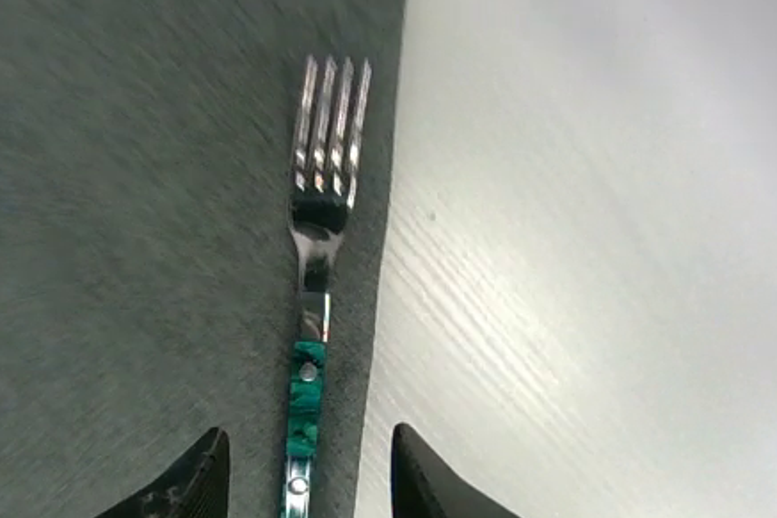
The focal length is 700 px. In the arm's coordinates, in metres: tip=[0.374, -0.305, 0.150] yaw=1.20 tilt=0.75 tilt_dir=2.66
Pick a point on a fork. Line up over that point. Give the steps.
Fork: at (312, 360)
Where the gripper would land: (276, 352)
Gap right in the image ≈ 0.014 m
Gap up in the image ≈ -0.002 m
Image right, in the arm's axes = (cos(yaw), sin(yaw)) = (cos(1.20), sin(1.20)) = (0.362, 0.932)
Image up, in the arm's axes = (-sin(yaw), cos(yaw)) = (-0.932, 0.362)
Move = gap right × image right + gap up × image up = 0.014 × (0.362, 0.932) + (-0.002) × (-0.932, 0.362) = (0.007, 0.012) m
Goal = tip + move = (0.374, -0.305) + (0.007, 0.012) = (0.381, -0.293) m
Length of the move = √(0.007² + 0.012²) = 0.014 m
Lined up before the move (within 0.02 m)? 0.014 < 0.02, so yes
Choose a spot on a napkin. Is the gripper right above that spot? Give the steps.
Napkin: at (0, 235)
Where the gripper would land: (276, 352)
Gap right in the image ≈ -0.099 m
Gap up in the image ≈ 0.046 m
Image right, in the arm's axes = (cos(yaw), sin(yaw)) = (cos(1.20), sin(1.20)) = (0.362, 0.932)
Image up, in the arm's axes = (-sin(yaw), cos(yaw)) = (-0.932, 0.362)
Move = gap right × image right + gap up × image up = -0.099 × (0.362, 0.932) + 0.046 × (-0.932, 0.362) = (-0.079, -0.076) m
Goal = tip + move = (0.374, -0.305) + (-0.079, -0.076) = (0.295, -0.381) m
Length of the move = √((-0.079)² + (-0.076)²) = 0.110 m
Lined up (within 0.02 m)? 0.110 ≥ 0.02, so no
